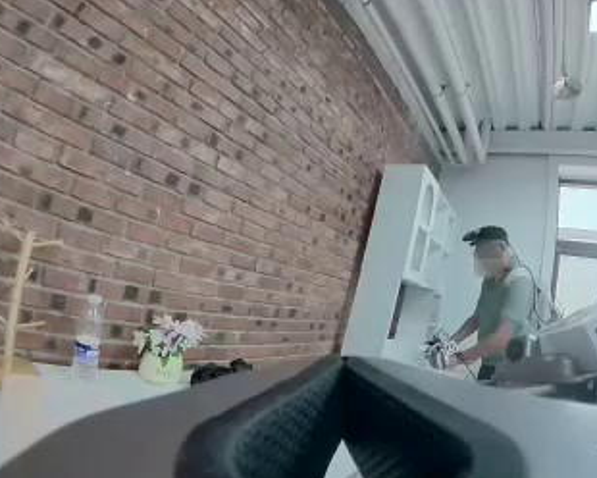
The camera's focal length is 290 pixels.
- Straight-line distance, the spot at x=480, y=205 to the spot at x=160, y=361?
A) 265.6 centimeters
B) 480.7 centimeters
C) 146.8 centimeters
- A)
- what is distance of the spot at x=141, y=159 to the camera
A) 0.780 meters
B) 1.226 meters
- A)
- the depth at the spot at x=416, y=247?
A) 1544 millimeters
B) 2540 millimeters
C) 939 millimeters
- A)
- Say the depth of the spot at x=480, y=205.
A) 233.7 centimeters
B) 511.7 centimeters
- A)
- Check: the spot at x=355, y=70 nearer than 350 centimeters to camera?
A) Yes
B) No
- A)
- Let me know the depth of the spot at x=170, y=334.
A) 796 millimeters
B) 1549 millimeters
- A)
